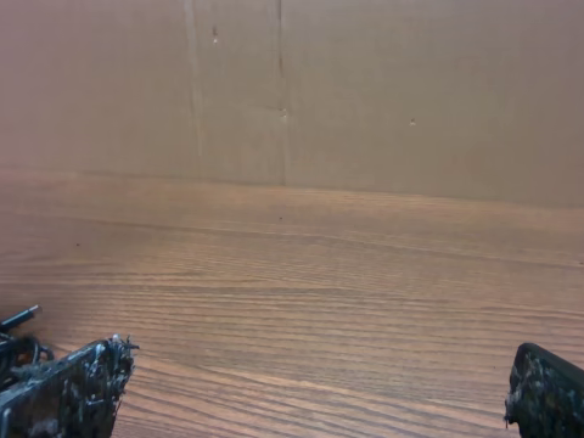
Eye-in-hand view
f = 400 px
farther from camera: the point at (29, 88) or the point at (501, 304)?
the point at (29, 88)

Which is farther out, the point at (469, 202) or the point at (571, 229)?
the point at (469, 202)

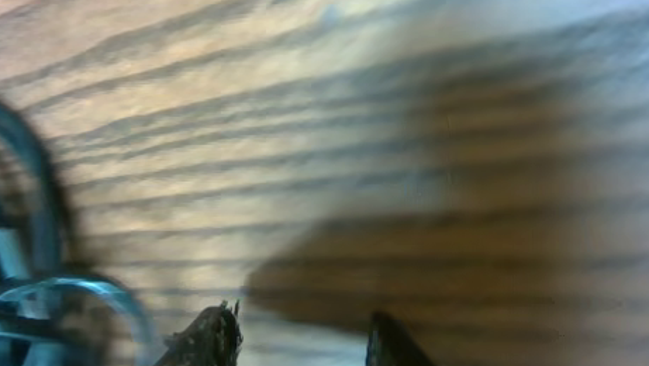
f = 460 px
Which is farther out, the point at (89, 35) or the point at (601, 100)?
the point at (89, 35)

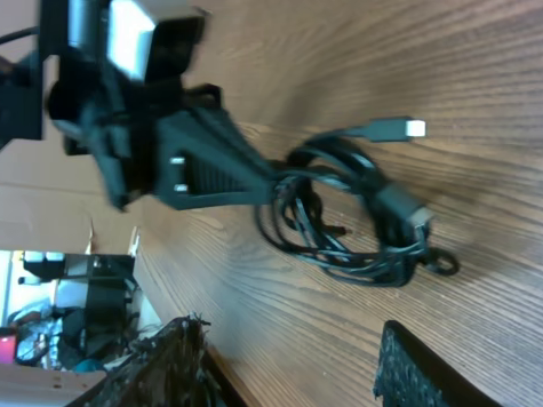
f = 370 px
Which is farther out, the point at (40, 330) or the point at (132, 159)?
the point at (40, 330)

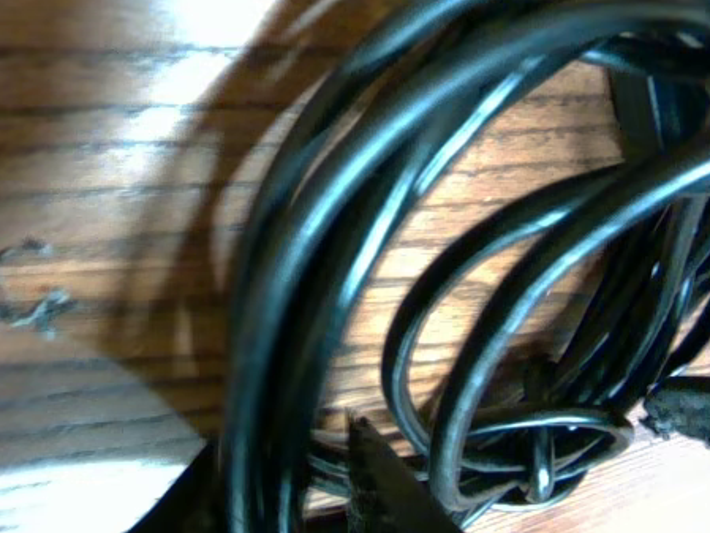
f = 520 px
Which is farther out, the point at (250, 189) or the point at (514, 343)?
the point at (514, 343)

